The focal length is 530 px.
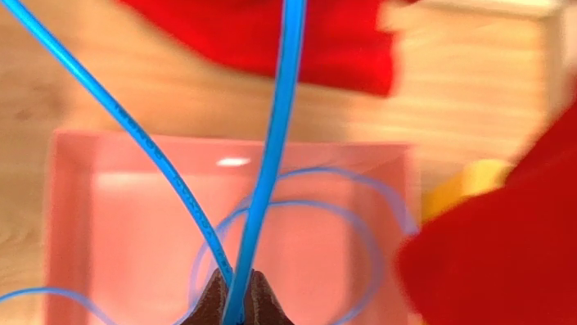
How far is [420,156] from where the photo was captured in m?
0.357

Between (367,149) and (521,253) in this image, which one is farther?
(367,149)

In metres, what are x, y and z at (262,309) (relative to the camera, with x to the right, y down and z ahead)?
(-0.005, 0.030, 0.108)

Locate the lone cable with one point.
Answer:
(290, 69)

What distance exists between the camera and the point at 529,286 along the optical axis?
0.441 feet

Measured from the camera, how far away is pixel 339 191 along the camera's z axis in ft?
1.106

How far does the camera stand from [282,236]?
32.3 centimetres

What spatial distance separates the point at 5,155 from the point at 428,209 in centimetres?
25.9

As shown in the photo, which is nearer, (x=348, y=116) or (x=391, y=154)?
(x=391, y=154)

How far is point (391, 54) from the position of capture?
342 millimetres

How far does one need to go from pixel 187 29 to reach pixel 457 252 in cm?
21.0

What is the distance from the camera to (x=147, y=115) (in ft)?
1.084

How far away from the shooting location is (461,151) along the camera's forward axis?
363 millimetres

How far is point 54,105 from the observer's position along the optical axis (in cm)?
32.1

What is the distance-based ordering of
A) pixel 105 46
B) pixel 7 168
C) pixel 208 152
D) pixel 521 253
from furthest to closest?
pixel 105 46 > pixel 7 168 > pixel 208 152 > pixel 521 253

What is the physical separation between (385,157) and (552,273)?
0.175 m

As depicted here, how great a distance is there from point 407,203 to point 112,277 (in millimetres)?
171

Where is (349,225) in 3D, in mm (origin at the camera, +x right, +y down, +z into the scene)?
(37, 40, 332)
